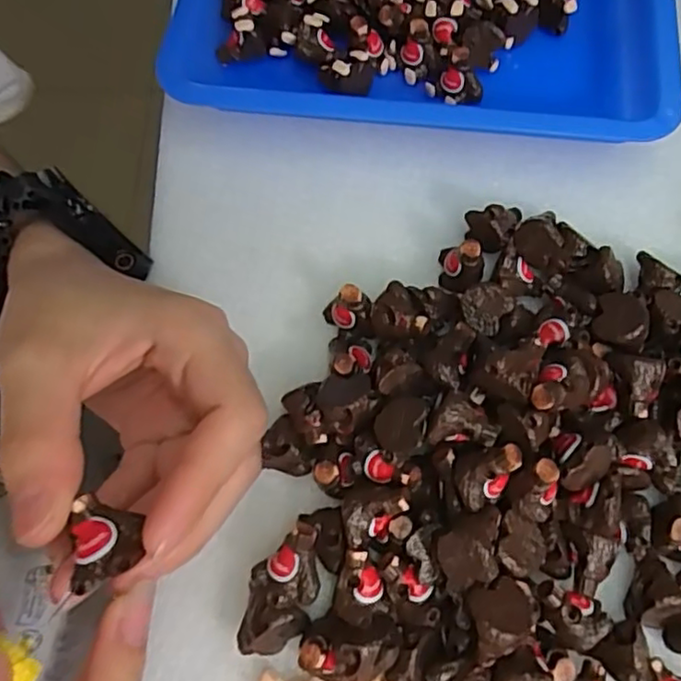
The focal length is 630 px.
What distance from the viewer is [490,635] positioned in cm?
19.1

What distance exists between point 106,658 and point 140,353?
0.265 feet

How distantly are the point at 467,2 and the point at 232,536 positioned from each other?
245 millimetres

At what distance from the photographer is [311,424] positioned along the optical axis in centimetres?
23.3

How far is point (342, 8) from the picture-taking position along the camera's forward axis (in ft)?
0.893

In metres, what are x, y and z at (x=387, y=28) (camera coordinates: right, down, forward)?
(0.022, -0.139, 0.270)

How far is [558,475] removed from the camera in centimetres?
19.6

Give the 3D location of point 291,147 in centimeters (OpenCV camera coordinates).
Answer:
(-2.0, -8.8, 28.6)

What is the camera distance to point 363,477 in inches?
8.92

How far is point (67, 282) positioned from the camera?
0.226 meters

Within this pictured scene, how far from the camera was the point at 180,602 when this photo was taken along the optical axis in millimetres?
238

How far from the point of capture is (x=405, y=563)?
21.6 centimetres

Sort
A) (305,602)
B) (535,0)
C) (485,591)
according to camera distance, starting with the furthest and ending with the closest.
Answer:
(535,0) → (305,602) → (485,591)

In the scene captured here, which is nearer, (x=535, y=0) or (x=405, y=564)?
(x=405, y=564)

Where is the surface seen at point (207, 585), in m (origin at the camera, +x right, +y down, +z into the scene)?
(-0.043, 0.084, 0.239)

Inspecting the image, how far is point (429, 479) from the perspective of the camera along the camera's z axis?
0.221m

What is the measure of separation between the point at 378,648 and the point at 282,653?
0.040 meters

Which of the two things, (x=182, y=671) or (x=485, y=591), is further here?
(x=182, y=671)

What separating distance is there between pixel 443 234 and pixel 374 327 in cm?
5.3

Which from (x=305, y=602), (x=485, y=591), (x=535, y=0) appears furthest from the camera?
(x=535, y=0)

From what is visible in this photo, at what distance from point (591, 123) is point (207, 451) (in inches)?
7.38

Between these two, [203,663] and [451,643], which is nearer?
[451,643]

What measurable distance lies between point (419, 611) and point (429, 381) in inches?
2.95
